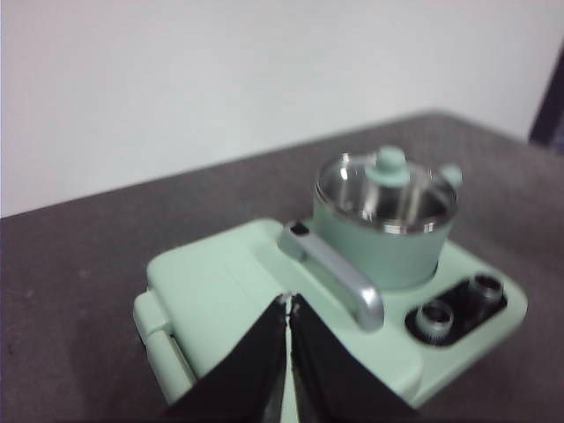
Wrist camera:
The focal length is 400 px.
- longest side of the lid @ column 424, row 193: 16 cm
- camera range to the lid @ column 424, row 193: 49 cm
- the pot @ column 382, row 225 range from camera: 40 cm
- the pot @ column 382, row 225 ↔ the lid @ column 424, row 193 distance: 12 cm
